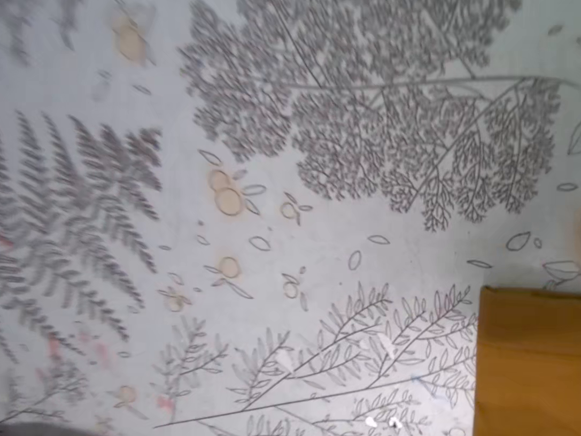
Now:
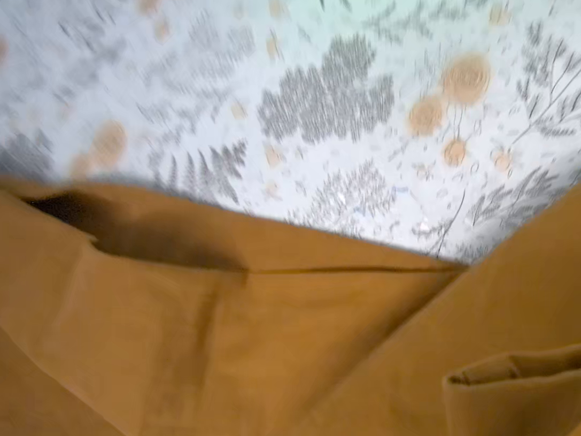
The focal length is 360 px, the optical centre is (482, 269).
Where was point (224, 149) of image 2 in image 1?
[106, 134]
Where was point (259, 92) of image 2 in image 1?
[183, 2]
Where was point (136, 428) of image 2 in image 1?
out of view
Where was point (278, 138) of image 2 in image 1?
[239, 152]
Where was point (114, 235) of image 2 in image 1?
out of view
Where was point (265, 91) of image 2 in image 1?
[200, 6]
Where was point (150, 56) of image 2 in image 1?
out of view
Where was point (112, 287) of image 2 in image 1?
out of view
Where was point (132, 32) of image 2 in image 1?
out of view
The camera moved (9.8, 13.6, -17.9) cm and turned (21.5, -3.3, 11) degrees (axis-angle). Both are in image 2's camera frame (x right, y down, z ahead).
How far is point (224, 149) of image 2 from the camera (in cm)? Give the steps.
In image 1: (106, 134)
Lens distortion: small, but non-square pixels can throw off triangulation
Depth ≈ 32.9 cm
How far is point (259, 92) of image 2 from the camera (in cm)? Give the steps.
In image 1: (183, 2)
Lens distortion: small, but non-square pixels can throw off triangulation
Depth ≈ 32.6 cm
